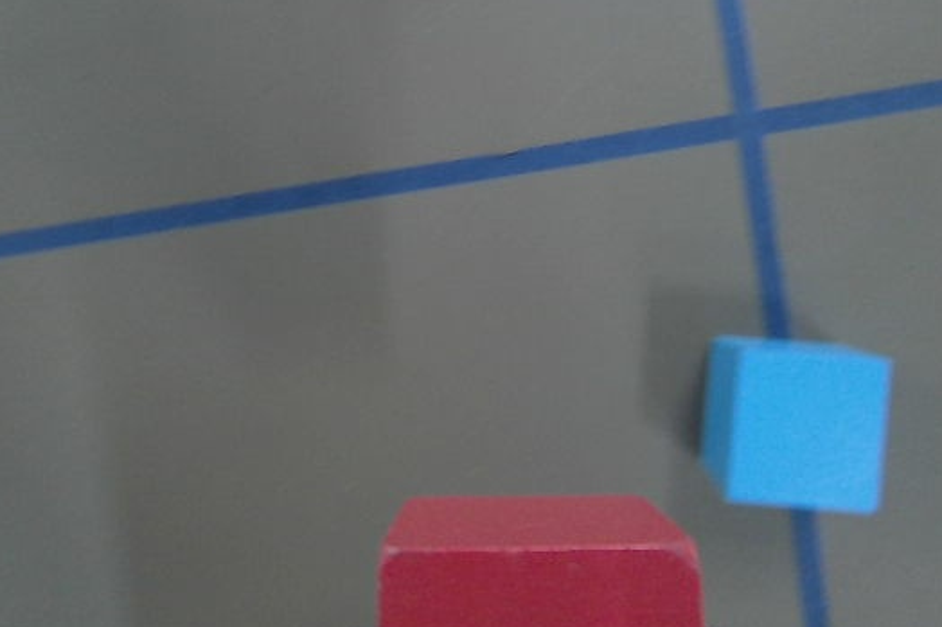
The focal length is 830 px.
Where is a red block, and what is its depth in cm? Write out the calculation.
Position in the image: (480, 574)
Edge pixels: (380, 573), (698, 573)
Span in the image = 698 - 380 = 318 px
Real span: about 5.2 cm
Distance from the camera = focal length * real span / span in the image = 830 * 5.2 / 318 = 13.6 cm
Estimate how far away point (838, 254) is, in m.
0.308
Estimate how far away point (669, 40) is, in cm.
31.7
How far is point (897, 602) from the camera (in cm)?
29.9
